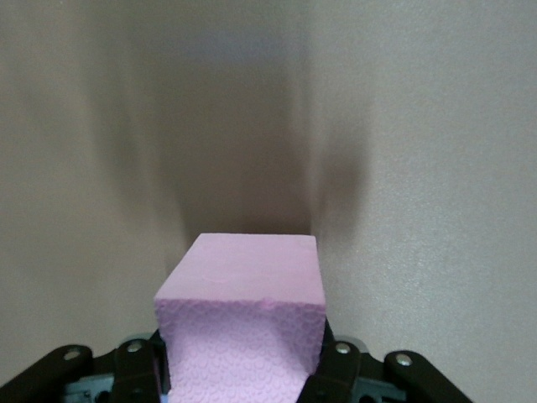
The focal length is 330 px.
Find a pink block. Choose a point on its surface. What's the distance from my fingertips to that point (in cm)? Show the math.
Where the fingertips would meet: pixel (250, 328), depth ~ 16.4 cm
Pink block: pixel (239, 306), depth ~ 11.1 cm
Forward = object depth - fingertip depth = 11.1 - 16.4 = -5.3 cm
Right of the fingertips ~ 0.0 cm
Down from the fingertips ~ -2.8 cm
Straight-line distance = sqrt(forward**2 + right**2 + down**2) = sqrt((-5.3)**2 + 0.0**2 + (-2.8)**2) = 6.0 cm
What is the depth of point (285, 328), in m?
0.112
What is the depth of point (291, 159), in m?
0.166
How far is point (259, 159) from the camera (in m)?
0.169
